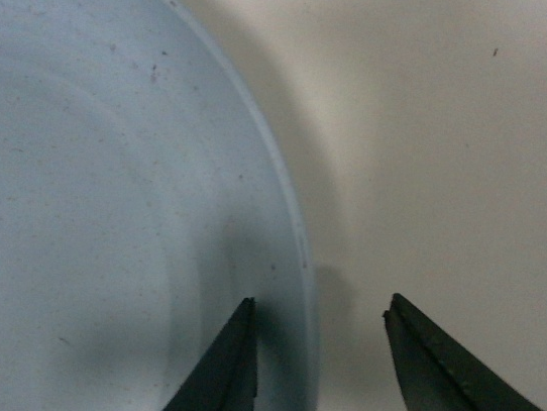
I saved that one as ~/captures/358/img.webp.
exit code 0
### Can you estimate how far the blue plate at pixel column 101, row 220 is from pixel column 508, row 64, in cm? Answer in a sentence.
The distance separating pixel column 508, row 64 and the blue plate at pixel column 101, row 220 is roughly 12.7 centimetres.

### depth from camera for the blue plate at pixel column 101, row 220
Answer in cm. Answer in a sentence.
The estimated depth of the blue plate at pixel column 101, row 220 from the camera is 10.9 centimetres.

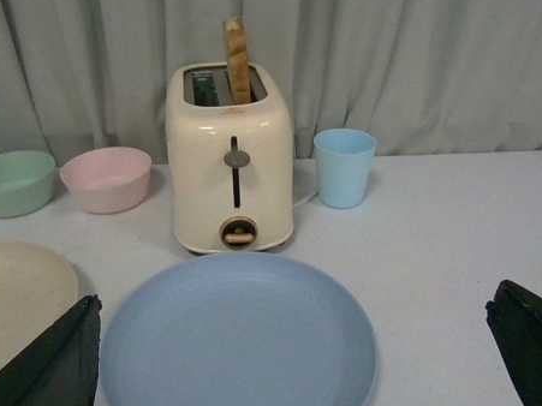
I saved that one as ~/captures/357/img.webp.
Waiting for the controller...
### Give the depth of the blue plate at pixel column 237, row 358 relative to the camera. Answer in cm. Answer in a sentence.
The blue plate at pixel column 237, row 358 appears at a camera distance of 40.8 centimetres.

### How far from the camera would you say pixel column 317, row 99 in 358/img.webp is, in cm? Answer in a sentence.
Seen from the camera, pixel column 317, row 99 in 358/img.webp lies at a depth of 12.0 centimetres.

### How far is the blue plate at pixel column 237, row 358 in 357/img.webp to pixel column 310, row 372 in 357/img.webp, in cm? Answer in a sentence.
A string stretched from the blue plate at pixel column 237, row 358 in 357/img.webp to pixel column 310, row 372 in 357/img.webp would measure 6.2 centimetres.

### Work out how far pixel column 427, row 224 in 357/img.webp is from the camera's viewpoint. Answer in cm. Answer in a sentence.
Pixel column 427, row 224 in 357/img.webp has a depth from the camera of 60.2 centimetres.

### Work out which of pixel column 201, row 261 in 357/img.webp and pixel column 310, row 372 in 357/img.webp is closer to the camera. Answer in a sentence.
Comparing pixel column 201, row 261 in 357/img.webp with pixel column 310, row 372 in 357/img.webp, the nearer to the camera is pixel column 310, row 372 in 357/img.webp.

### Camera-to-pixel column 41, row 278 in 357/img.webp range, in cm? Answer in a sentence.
The scene depth at pixel column 41, row 278 in 357/img.webp is 48.1 centimetres.

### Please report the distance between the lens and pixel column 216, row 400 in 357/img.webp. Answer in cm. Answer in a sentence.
Measured from the camera, pixel column 216, row 400 in 357/img.webp is 37.3 centimetres away.

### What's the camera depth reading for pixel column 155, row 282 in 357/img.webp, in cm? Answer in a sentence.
Pixel column 155, row 282 in 357/img.webp lies at roughly 45.9 centimetres from the camera.

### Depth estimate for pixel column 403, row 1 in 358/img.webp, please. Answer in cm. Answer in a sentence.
The picture puts pixel column 403, row 1 in 358/img.webp at a depth of 12.6 centimetres.

